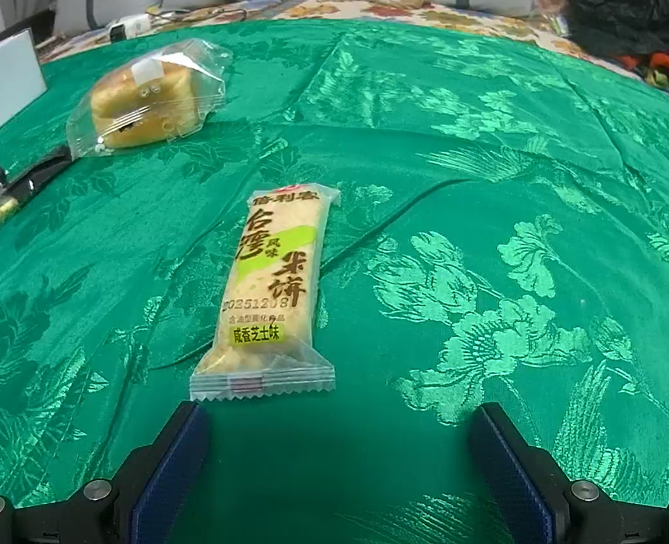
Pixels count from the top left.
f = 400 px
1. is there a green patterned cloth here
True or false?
true
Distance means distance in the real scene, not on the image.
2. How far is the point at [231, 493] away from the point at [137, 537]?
4.6 centimetres
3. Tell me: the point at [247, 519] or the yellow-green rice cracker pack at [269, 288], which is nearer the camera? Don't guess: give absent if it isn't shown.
the point at [247, 519]
